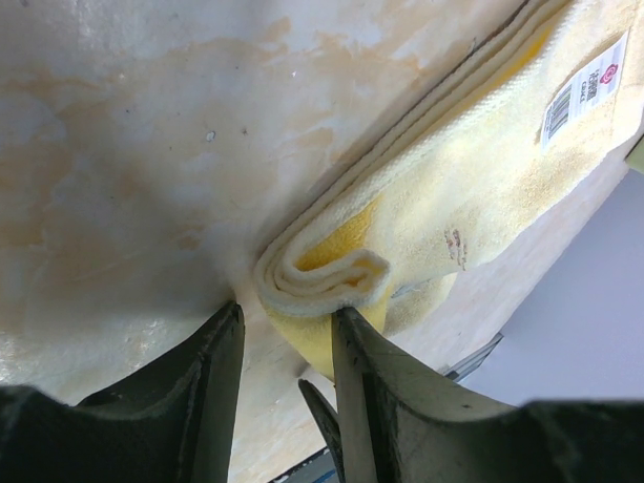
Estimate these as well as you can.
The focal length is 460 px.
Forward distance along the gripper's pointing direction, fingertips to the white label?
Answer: Approximately 9.4 cm.
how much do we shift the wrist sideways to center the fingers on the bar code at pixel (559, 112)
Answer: Right by 11.4 cm.
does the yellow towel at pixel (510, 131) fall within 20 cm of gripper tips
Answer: Yes.
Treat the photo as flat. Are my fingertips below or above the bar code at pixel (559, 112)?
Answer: Below.
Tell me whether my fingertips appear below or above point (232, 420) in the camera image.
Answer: Above.
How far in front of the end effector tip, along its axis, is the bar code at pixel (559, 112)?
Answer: Approximately 8.3 cm.
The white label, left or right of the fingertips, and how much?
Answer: Right by 12.9 cm.
